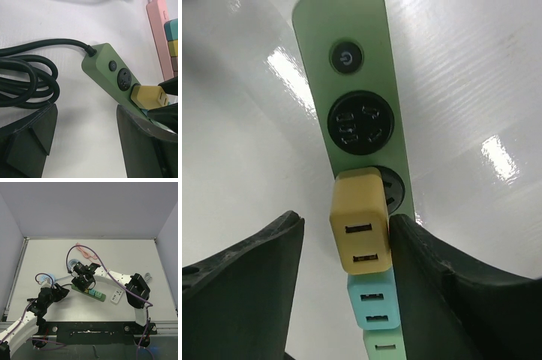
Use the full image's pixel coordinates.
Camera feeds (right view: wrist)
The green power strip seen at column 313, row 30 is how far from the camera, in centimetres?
That's 14.0 cm.
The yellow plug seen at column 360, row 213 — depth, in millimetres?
135 mm, roughly.
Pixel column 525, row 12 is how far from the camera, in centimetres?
About 16.1 cm.
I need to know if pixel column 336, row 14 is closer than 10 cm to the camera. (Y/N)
N
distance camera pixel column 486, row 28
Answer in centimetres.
Roughly 16.4 cm from the viewpoint.
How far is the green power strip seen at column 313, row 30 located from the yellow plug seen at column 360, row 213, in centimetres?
Approximately 9.1 cm.
